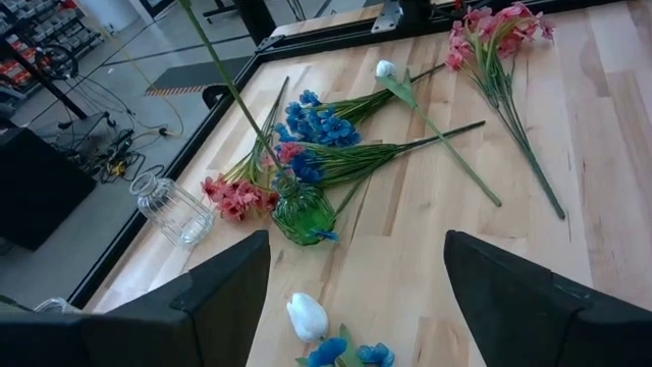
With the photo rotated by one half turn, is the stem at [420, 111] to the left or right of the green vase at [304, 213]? left
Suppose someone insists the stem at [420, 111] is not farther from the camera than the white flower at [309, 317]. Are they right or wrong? wrong
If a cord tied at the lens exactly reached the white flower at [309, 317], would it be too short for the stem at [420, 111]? yes
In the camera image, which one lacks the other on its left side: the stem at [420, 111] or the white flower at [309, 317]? the white flower
